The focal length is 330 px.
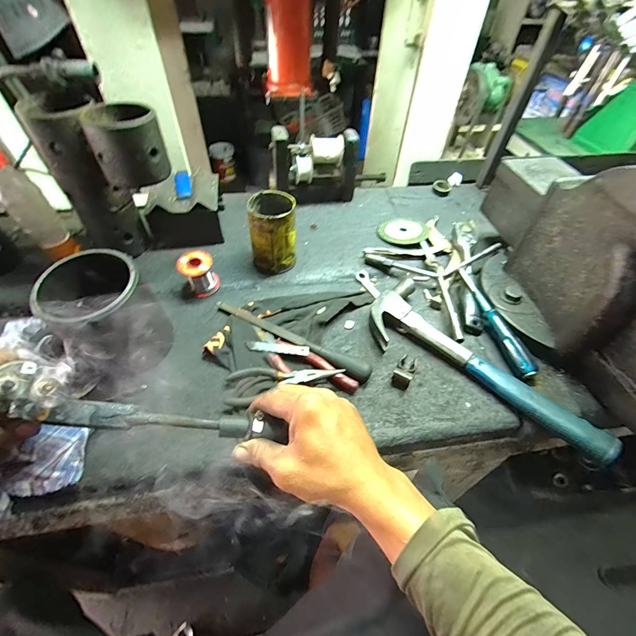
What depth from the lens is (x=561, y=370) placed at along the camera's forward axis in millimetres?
453

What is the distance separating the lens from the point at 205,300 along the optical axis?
0.532m

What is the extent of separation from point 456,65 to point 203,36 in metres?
2.148

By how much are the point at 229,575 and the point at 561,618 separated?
3.368 ft

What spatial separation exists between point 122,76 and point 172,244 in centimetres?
35.5

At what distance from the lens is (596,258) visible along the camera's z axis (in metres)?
0.385

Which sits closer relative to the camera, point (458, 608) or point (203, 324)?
point (458, 608)

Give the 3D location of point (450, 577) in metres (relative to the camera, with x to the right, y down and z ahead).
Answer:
(0.086, 0.168, 0.212)

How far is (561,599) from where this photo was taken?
0.870m

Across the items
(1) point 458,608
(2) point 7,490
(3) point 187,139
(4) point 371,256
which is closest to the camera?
(1) point 458,608

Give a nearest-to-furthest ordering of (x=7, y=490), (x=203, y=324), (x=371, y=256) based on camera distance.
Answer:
(x=7, y=490) < (x=203, y=324) < (x=371, y=256)

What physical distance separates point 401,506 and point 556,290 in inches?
15.00

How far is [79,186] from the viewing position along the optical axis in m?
0.484

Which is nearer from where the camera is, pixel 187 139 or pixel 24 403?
pixel 24 403

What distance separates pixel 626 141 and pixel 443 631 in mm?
1314

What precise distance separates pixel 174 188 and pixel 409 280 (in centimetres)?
43.3

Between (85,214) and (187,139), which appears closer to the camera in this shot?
(85,214)

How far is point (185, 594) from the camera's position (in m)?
0.928

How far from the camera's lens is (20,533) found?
386 millimetres

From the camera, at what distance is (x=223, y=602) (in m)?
0.931

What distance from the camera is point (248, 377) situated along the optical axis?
432 millimetres

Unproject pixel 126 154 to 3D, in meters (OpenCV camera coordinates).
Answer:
(-0.245, -0.209, 0.418)

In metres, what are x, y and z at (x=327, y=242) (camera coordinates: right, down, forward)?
(0.018, -0.146, 0.634)
